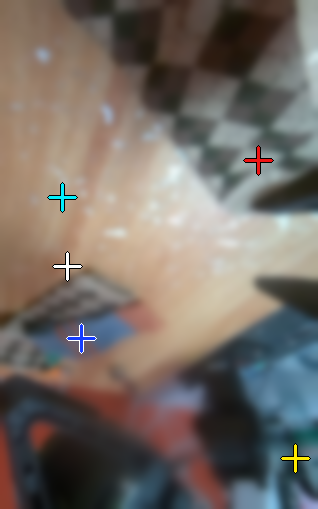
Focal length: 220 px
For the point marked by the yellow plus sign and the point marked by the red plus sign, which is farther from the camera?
the point marked by the yellow plus sign

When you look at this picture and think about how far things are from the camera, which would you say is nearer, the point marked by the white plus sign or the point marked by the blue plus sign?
the point marked by the white plus sign

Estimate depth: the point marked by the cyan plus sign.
about 188 mm

